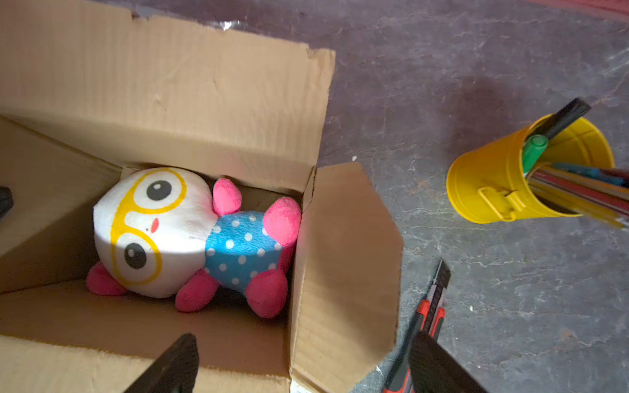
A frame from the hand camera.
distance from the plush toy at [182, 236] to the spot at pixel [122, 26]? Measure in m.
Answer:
0.154 metres
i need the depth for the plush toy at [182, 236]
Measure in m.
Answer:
0.236 metres
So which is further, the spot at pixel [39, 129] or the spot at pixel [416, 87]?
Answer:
the spot at pixel [416, 87]
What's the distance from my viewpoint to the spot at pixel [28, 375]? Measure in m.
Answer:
0.138 metres
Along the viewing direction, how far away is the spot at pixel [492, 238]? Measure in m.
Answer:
0.365 metres
